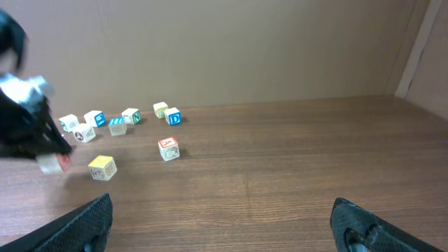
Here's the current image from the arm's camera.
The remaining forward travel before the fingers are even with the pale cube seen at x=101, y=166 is 23.7 cm.
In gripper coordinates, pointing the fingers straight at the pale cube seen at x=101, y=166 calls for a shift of 19.9 cm left and 14.6 cm down.
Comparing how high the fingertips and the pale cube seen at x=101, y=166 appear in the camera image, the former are lower.
